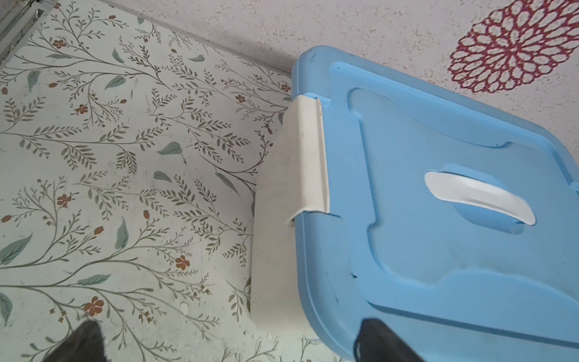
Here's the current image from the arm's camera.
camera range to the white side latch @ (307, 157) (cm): 22.6
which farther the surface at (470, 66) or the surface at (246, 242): surface at (470, 66)
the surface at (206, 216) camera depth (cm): 36.3
